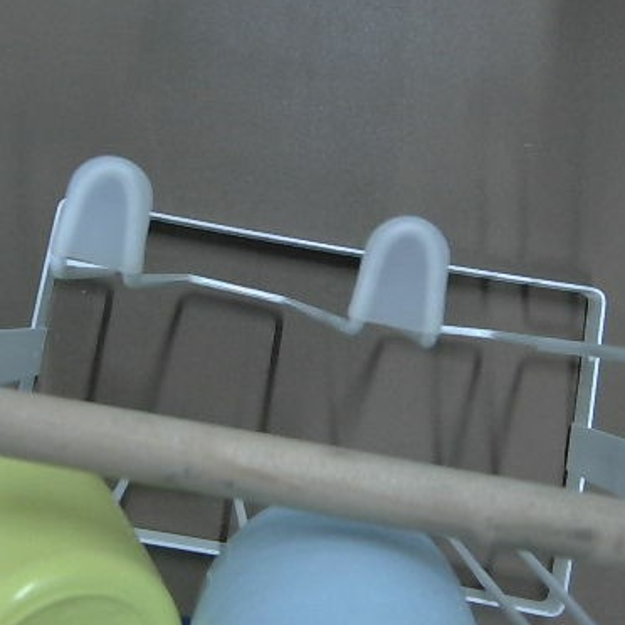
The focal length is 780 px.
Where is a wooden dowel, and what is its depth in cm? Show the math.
Pixel: (155, 449)
Opposite edges: (307, 508), (319, 444)
Size in pixels = sqrt((319 - 307)**2 + (508 - 444)**2) = 65 px
True size ~ 1.3 cm
Distance = focal length * true size / size in pixels = 780 * 1.3 / 65 = 15.6 cm
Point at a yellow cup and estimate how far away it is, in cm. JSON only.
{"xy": [2, 561], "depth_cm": 17.0}
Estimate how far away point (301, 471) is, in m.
0.15
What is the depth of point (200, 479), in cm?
15.2
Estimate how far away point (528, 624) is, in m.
0.32
